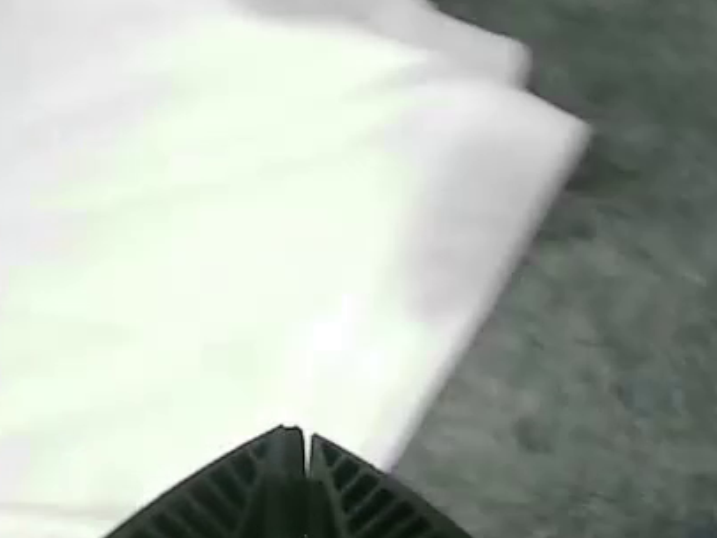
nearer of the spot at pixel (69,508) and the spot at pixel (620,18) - The spot at pixel (620,18)
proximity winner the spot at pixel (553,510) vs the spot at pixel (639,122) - The spot at pixel (639,122)
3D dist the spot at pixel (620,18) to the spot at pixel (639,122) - 0.8 inches
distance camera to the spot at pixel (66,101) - 6.6 inches
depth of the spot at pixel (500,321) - 7.2 inches
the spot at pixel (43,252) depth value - 7.1 inches
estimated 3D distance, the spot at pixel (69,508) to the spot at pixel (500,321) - 4.7 inches
